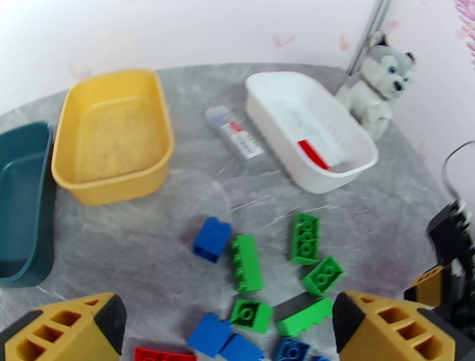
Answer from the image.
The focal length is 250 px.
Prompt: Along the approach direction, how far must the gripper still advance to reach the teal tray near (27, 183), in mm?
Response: Approx. 199 mm.

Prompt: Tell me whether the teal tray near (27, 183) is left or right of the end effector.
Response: Left, no doubt.

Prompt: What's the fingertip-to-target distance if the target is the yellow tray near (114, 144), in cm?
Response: I estimate 34.0 cm.

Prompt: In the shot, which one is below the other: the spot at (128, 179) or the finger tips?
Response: The finger tips appear below the spot at (128, 179) in the shot.

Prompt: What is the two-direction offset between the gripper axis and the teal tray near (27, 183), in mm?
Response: Move 320 mm left and 44 mm down.

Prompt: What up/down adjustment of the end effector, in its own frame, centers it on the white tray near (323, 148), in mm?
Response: Move the gripper 52 mm down.

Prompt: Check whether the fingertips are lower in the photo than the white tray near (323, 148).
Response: Yes.

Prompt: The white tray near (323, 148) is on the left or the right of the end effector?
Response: Should be right.

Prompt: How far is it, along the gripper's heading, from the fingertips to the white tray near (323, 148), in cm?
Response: It's 35.1 cm.

